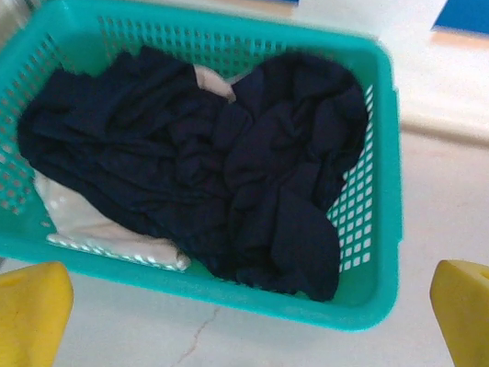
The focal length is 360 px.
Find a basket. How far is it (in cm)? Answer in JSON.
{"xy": [76, 33], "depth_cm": 37.8}
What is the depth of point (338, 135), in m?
0.327
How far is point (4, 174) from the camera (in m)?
0.319
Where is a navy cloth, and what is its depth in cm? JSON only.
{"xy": [236, 180], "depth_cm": 31.5}
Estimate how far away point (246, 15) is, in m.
0.357
